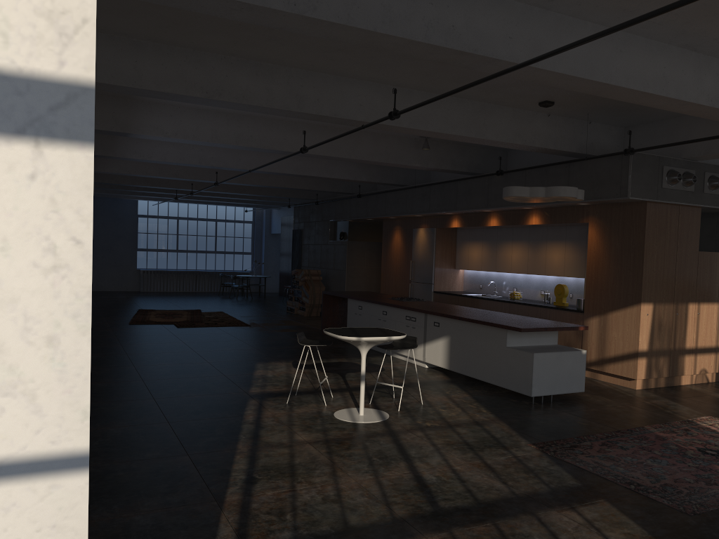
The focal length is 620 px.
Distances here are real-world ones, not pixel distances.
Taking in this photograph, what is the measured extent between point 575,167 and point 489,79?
4620 millimetres

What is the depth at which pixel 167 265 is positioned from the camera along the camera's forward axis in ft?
81.7

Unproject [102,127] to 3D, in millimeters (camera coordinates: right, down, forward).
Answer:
(-4114, -2257, 9007)

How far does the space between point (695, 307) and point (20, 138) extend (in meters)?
9.90

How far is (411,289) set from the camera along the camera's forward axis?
1458 centimetres

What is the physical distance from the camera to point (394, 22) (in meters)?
4.67

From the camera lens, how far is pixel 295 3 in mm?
4301

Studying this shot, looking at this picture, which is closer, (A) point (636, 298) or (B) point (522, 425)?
(B) point (522, 425)

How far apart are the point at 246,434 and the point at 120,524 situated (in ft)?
6.93

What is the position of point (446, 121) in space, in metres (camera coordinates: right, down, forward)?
(0.80, -2.17, 8.31)

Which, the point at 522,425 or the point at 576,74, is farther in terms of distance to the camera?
the point at 522,425

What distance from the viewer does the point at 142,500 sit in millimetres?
4448

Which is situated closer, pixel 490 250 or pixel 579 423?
pixel 579 423

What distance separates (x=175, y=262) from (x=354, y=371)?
17.6 m

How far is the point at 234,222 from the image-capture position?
26.0 meters

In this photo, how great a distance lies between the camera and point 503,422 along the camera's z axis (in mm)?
6914

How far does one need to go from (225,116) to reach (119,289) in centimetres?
1644

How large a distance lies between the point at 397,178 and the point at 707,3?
32.1 ft

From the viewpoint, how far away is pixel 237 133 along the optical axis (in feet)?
32.6

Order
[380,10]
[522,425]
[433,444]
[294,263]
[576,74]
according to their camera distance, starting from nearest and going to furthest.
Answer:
[380,10], [576,74], [433,444], [522,425], [294,263]

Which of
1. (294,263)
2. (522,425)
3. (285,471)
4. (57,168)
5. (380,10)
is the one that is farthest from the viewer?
(294,263)

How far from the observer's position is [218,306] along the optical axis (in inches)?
763

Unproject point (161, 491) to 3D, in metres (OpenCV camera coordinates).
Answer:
(-1.67, 1.55, 4.63)
